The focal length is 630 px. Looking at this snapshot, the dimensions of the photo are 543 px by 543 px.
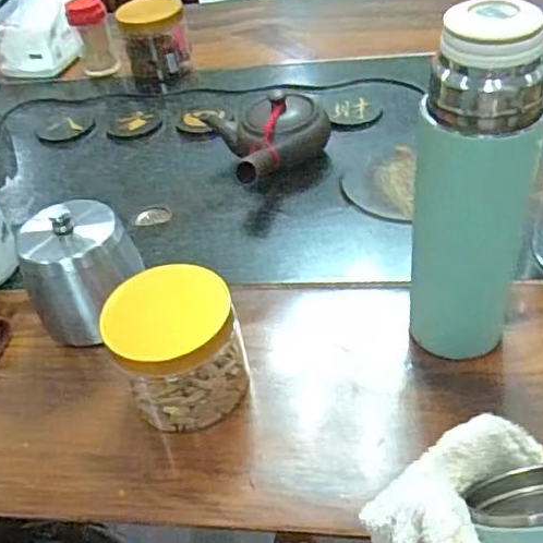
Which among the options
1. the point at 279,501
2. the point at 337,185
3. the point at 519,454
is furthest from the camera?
the point at 337,185

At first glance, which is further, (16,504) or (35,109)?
(35,109)

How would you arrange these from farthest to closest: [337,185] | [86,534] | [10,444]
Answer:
[86,534] > [337,185] > [10,444]

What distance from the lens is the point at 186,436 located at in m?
0.419

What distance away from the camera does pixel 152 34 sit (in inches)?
30.96

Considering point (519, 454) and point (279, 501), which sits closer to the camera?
point (519, 454)

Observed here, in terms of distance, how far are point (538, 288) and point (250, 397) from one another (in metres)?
0.236

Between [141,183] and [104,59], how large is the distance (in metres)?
0.267

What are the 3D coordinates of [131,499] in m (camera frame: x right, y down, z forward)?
(-0.087, 0.142, 0.394)

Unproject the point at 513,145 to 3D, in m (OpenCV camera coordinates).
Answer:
(0.128, -0.067, 0.331)

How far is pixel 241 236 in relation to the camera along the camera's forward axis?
566mm

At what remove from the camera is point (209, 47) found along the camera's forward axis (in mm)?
852

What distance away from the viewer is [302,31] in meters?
0.846

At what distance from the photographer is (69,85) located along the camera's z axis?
84.0 cm

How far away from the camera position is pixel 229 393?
0.422m

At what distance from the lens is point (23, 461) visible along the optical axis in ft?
1.390

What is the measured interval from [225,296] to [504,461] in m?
0.197

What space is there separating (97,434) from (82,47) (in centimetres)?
58.7

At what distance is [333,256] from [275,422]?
167mm

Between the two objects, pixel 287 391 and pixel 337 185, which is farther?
pixel 337 185

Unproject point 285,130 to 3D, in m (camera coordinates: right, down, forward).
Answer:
(0.014, -0.141, 0.625)

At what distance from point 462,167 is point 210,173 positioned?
0.361 metres

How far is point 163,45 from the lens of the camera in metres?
0.796
